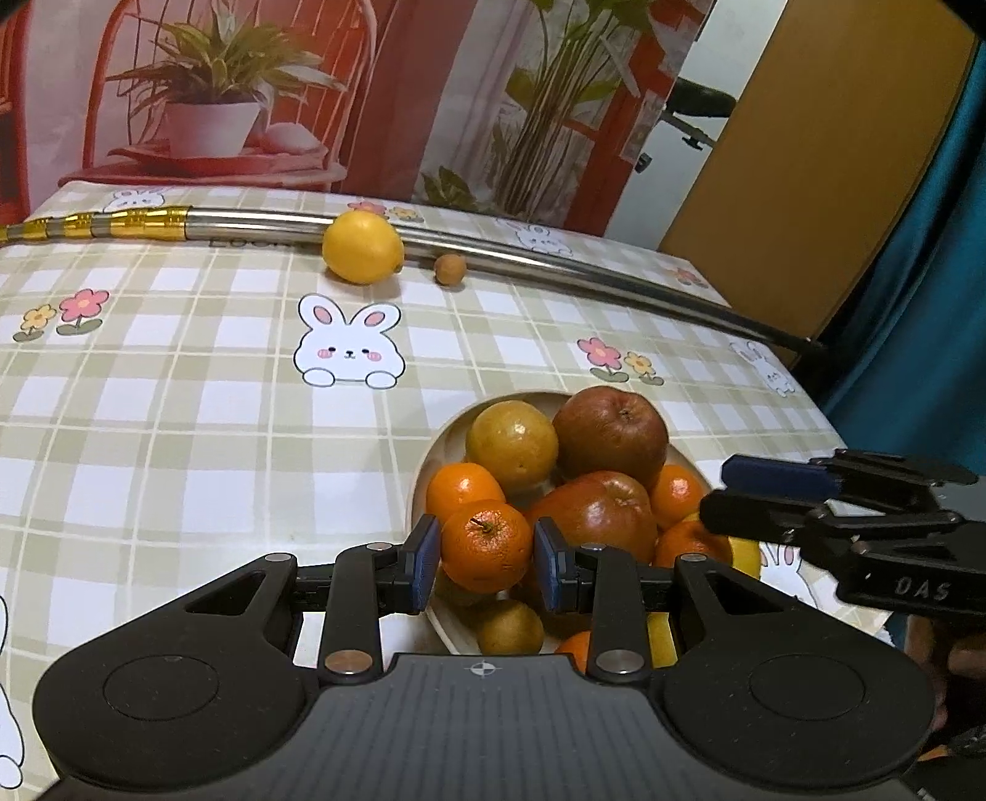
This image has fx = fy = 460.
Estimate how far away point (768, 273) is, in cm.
60.1
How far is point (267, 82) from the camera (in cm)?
44.3
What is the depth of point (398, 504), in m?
0.217
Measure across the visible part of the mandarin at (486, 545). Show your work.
Real span ≈ 3.1 cm
Endpoints: (486, 500), (486, 594)
Span in pixels = 594 - 500 = 94 px
